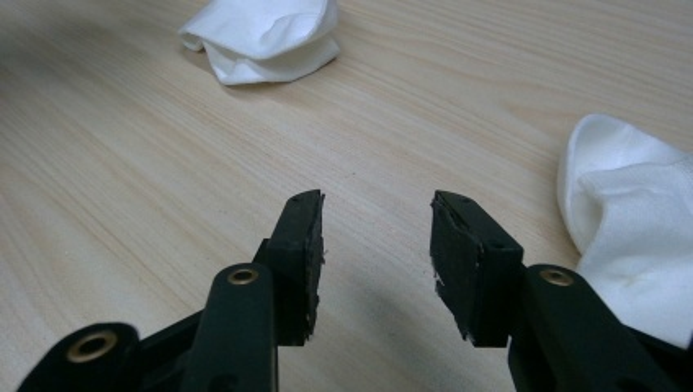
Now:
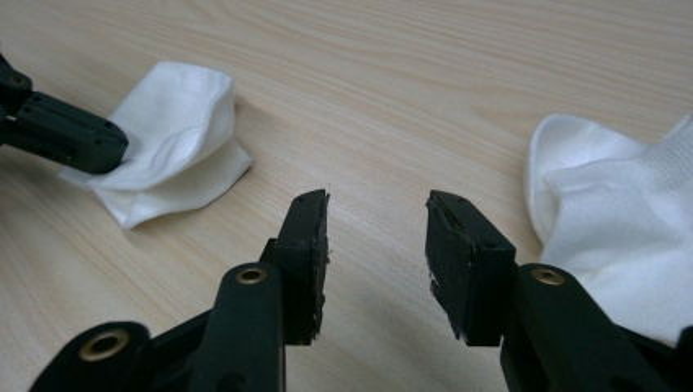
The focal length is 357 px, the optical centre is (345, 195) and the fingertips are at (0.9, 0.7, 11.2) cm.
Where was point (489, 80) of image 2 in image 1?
[518, 75]
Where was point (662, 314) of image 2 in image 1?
out of view
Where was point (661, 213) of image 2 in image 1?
out of view
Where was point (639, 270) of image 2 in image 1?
[678, 278]
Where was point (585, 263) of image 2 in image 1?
[623, 270]
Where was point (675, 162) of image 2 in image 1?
out of view
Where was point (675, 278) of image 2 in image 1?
out of view
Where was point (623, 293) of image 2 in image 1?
[661, 301]
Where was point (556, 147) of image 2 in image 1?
[589, 148]
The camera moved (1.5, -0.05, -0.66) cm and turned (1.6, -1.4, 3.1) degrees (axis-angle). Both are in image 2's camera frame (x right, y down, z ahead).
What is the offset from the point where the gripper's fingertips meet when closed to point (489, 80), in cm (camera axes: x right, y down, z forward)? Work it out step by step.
Same point in image 1: (518, 75)
Lens distortion: small
With the camera's turn undone = (518, 75) rotated by (-1.6, 1.4, -3.1) degrees = (521, 75)
Shift in x = 521 − 489 = 32 px
Pixels from centre = 521 − 345 = 176 px
Depth = (focal length × move right − pixels from centre × move ahead) ÷ shift = (357 × 1.5 − 176 × (-0.66)) ÷ 32 = (535.5 − (-116.16)) ÷ 32 = 651.66 ÷ 32 = 20.4 cm
Right of the camera = (x − centre x) × depth ÷ focal length = (489 − 345) × 20.4 ÷ 357 = 8.2 cm
Down from the camera = (y − centre y) × depth ÷ focal length = (80 − 195) × 20.4 ÷ 357 = -6.6 cm
Offset = (right, down, depth) − fingertips = (8.2, -6.6, 20.4) − (0.9, 0.7, 11.2) = (7.3, -7.3, 9.2) cm
Between the fingers? no
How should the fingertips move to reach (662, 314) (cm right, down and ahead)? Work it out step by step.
Same point in image 1: out of view, so can't triangulate
Depth ≈ 11.5 cm
Right of the camera = (x − centre x) × depth ÷ focal length = (662 − 345) × 11.5 ÷ 357 = 10.2 cm
Down from the camera = (y − centre y) × depth ÷ focal length = (314 − 195) × 11.5 ÷ 357 = 3.8 cm
Offset = (right, down, depth) − fingertips = (10.2, 3.8, 11.5) − (0.9, 0.7, 11.2) = (9.3, 3.1, 0.3) cm
Between the fingers? no
